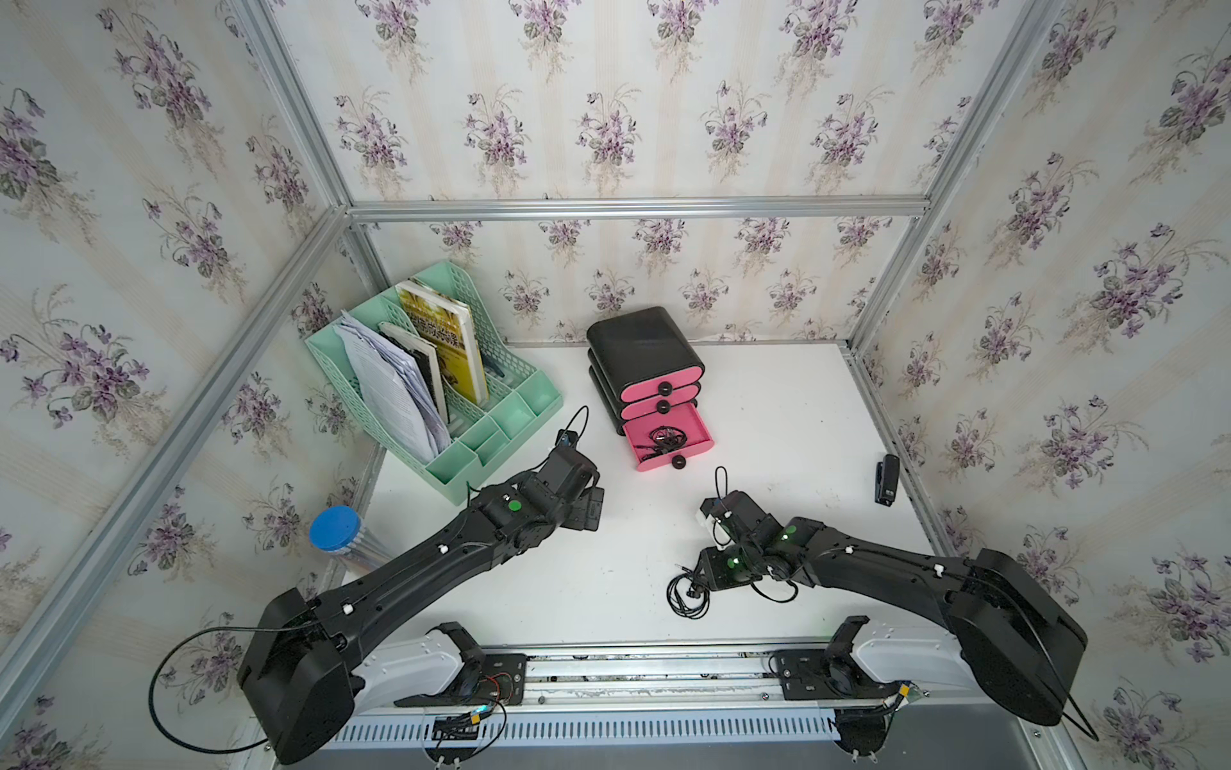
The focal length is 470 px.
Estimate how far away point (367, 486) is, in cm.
102.9
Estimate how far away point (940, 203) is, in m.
0.94
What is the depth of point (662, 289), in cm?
115.9
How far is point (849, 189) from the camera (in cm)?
96.4
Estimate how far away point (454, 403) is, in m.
1.07
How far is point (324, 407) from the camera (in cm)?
93.0
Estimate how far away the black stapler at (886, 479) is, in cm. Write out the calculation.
Physical size: about 10.5 cm
Endpoints: (885, 504), (888, 454)
Size in the image = sqrt((888 - 885)^2 + (504 - 454)^2) = 50 px
Depth = focal length * physical size / size in the image = 470 * 10.5 / 50 = 98.7 cm
